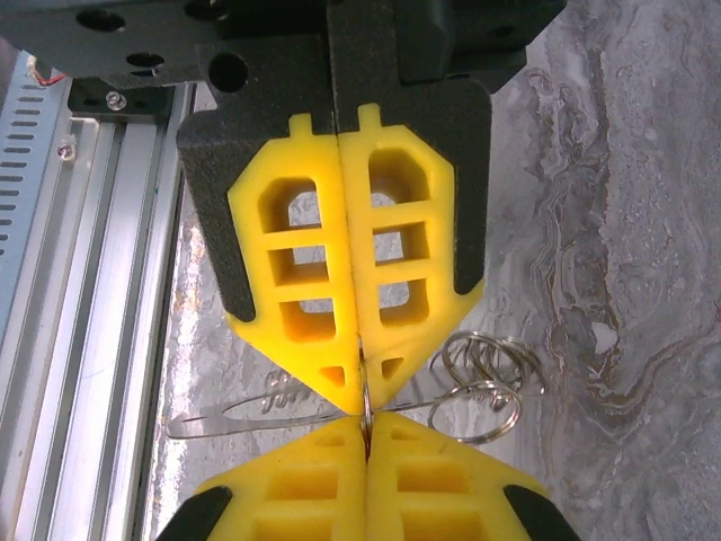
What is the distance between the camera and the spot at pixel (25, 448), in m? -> About 0.254 m.
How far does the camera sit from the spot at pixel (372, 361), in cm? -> 9.2 cm.
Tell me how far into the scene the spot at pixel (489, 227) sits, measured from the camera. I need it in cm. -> 31.8 cm or so.
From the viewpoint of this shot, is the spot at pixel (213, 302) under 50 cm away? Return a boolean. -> True
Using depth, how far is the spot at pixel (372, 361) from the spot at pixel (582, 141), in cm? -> ~33.2 cm
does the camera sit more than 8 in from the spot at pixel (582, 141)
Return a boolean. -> True
